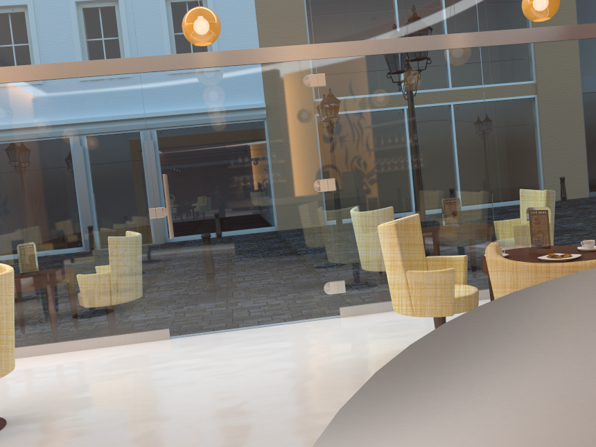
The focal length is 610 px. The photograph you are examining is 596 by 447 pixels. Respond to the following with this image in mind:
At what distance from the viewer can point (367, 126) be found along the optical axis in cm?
592

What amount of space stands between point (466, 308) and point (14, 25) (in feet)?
15.0

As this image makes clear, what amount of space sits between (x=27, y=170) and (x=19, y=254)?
774 mm

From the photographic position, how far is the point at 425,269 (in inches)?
189

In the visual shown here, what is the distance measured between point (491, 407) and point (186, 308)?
5.34 meters

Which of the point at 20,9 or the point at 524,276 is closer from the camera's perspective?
the point at 524,276

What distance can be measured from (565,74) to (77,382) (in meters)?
5.31

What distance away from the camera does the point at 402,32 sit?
5.91 m

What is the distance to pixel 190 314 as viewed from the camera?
5841mm

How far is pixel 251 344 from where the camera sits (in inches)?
211

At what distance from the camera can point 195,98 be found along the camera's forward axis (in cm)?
573

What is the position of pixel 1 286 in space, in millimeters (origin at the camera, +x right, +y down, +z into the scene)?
(-1810, 384, 3770)

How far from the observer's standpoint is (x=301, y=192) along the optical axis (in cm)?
589

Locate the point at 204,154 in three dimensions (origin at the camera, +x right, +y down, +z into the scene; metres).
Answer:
(-0.88, -0.65, 5.77)

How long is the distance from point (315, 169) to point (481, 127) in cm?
171

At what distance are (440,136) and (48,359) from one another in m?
4.20

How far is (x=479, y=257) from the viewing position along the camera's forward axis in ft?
20.1

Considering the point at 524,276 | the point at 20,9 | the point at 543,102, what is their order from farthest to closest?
1. the point at 543,102
2. the point at 20,9
3. the point at 524,276

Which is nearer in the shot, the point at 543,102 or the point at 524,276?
the point at 524,276

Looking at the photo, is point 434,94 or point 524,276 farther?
point 434,94

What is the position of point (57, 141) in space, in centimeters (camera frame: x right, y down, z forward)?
(-219, -75, 562)

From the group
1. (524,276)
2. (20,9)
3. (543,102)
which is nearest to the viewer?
(524,276)

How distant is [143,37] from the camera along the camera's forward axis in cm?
565
